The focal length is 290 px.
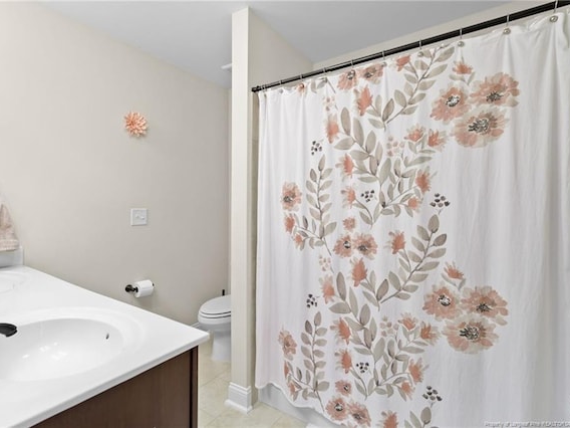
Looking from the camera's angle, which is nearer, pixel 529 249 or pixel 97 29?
pixel 529 249

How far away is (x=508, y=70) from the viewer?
3.77 ft

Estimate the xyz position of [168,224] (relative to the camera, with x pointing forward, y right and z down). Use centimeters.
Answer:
(238, -97, 9)

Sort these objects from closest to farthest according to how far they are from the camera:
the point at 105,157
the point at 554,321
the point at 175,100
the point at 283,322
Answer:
the point at 554,321 → the point at 283,322 → the point at 105,157 → the point at 175,100

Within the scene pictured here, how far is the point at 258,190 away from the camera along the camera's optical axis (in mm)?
1747

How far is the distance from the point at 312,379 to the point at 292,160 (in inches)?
46.5

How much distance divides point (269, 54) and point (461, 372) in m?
2.00

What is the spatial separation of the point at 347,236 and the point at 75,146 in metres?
1.76

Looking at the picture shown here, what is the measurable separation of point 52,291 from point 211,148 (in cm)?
184

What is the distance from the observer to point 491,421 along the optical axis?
119 cm

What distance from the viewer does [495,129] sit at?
1.17 m

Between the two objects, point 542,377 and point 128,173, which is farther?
point 128,173

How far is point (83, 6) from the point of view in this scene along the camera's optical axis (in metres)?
1.67

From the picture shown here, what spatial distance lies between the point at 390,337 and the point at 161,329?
1011 mm

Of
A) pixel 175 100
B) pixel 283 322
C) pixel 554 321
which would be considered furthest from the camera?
pixel 175 100

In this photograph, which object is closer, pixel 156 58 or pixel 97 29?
pixel 97 29

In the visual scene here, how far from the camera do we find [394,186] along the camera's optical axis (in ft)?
4.45

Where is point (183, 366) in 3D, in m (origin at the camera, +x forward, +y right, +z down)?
(0.82, -0.29, 0.43)

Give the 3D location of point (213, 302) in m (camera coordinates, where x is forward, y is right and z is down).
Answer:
(2.36, -0.59, 0.72)

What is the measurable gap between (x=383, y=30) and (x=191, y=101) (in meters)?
1.59

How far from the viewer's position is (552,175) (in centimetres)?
110

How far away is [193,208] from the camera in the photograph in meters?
2.58

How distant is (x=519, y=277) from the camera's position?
1.13m
